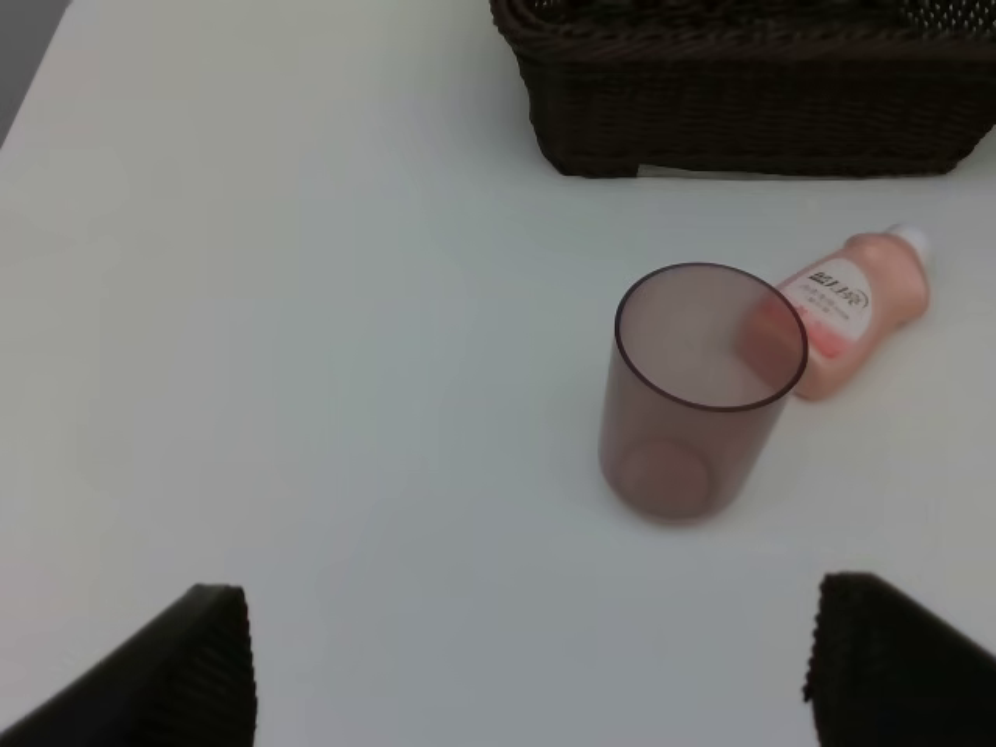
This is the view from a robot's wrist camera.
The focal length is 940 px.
Longest side of the cup — how long, in inches? No need to be exact. Answer in a sentence.
Taking its longest dimension, the cup measures about 4 in.

Would a 6 in slot accommodate the cup widthwise? Yes or no?
Yes

